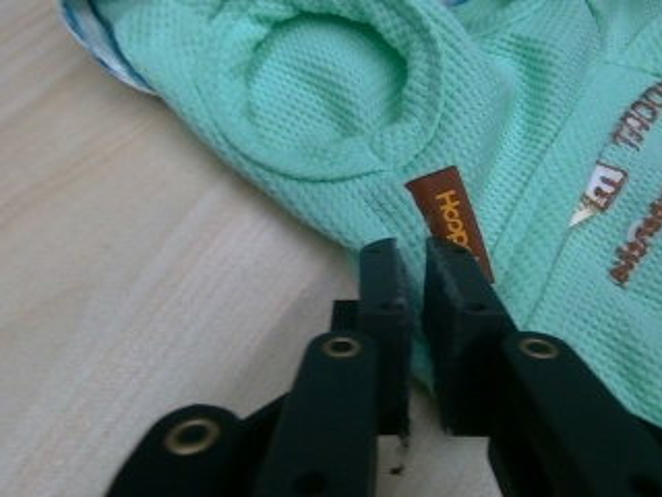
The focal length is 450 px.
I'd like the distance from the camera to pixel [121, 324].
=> ~11.3 cm
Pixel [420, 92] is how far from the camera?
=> ~10.7 cm
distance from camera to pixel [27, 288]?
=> ~11.7 cm
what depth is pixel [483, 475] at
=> ~10.1 cm
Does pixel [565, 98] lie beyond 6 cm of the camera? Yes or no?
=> yes
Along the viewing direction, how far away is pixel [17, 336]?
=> ~11.2 cm
